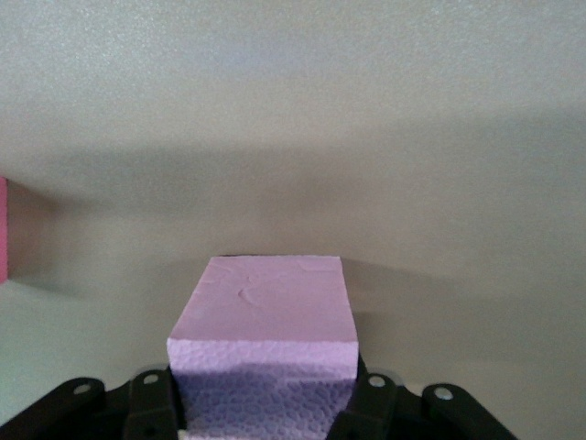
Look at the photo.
- From where this photo was taken, how far away is point (148, 137)? Reply in plain English.
- I'd estimate 15.1 centimetres.
- From where this photo was taken, how far away is the lilac cube at (264, 316)? Reply in plain English.
- I'd estimate 12.6 centimetres.
- From where this photo was taken, how far away is point (406, 187)? Reply in plain English.
- I'd estimate 14.8 centimetres.
- From where this photo was taken, how far away is point (146, 47)? Reply in plain English.
- I'd estimate 13.8 centimetres.
